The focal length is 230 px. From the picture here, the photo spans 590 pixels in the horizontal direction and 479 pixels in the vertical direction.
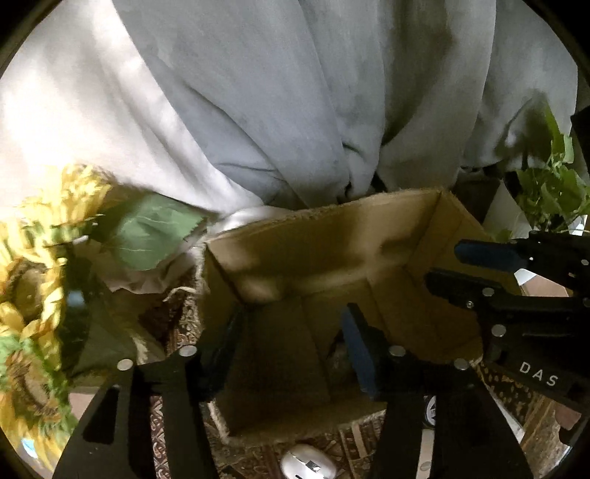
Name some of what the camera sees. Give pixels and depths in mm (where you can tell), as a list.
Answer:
- patterned rug (350, 442)
- open cardboard box (332, 236): 201 mm
- white computer mouse (308, 466)

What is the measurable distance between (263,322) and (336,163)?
196 mm

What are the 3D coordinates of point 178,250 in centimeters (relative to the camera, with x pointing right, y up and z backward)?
(-16.2, -0.1, -29.5)

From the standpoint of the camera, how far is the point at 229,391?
0.404 feet

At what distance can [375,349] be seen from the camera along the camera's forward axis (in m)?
0.08

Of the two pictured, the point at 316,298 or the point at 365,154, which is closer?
the point at 365,154

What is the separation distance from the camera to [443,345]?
8.56 inches

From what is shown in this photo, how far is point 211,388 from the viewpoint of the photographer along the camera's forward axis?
0.07 metres

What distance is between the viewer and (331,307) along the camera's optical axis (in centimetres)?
26.8

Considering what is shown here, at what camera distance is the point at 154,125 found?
0.17 meters

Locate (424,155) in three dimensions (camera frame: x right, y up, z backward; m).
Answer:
(0.135, 0.096, -0.188)

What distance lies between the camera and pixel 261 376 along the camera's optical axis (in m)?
0.23

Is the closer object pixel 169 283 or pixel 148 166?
pixel 148 166

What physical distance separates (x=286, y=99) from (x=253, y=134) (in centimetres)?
4.7

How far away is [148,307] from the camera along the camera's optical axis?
294 millimetres

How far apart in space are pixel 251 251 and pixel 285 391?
0.516ft

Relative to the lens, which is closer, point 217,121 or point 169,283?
point 217,121

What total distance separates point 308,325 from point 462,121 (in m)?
0.28
